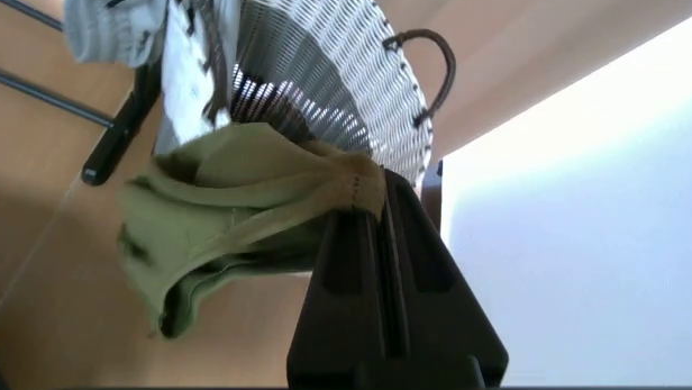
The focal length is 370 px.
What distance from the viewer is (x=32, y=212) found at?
58.7cm

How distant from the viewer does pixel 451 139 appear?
3.166 ft

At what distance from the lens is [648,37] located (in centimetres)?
62.1

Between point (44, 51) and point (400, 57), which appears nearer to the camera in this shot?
point (400, 57)

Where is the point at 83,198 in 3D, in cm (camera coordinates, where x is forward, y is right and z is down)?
(62.7, -45.3, 0.6)

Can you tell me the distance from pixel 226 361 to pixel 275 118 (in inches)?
18.86

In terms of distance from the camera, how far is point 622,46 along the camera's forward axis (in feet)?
2.124

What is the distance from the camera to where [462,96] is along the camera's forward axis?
845 mm

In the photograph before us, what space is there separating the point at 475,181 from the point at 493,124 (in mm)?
149

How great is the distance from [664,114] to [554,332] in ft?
1.366

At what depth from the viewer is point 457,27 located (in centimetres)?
72.7

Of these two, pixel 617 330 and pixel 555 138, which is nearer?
pixel 617 330

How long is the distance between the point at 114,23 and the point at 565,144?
793 mm

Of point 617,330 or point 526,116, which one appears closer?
point 617,330

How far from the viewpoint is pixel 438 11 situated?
2.338ft

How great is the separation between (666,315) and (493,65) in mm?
528

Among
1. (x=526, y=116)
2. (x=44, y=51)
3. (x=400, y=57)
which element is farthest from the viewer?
(x=526, y=116)

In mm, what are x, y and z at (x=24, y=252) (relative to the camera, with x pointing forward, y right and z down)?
(570, -507, 90)

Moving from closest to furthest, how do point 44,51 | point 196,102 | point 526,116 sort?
point 196,102
point 44,51
point 526,116

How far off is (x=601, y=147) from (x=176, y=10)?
0.733 meters

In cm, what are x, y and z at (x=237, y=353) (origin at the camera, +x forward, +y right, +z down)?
(68.8, -20.5, 30.0)

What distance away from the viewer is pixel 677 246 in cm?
53.5

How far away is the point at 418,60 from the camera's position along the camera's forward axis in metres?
0.792
